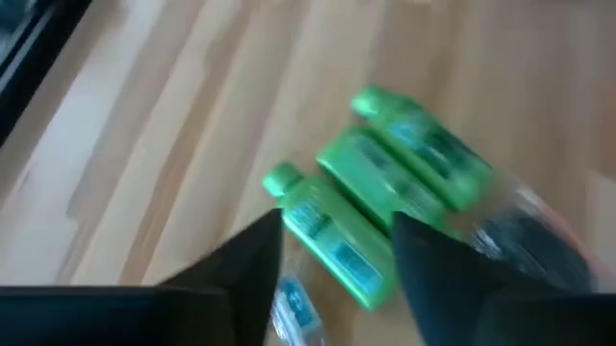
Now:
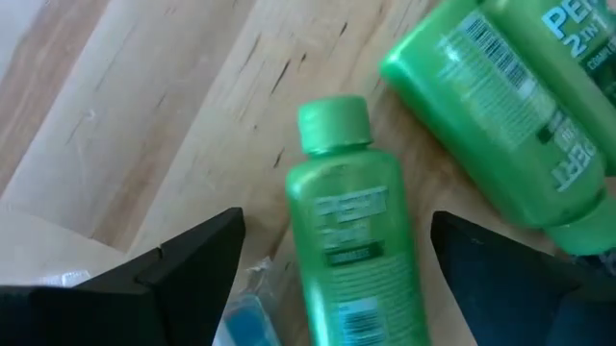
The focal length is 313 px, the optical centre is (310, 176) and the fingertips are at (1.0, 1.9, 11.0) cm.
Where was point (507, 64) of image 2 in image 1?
[376, 159]
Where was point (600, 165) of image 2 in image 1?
[438, 202]
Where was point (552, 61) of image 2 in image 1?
[403, 153]
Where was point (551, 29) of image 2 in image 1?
[400, 137]
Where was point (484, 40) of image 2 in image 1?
[363, 150]
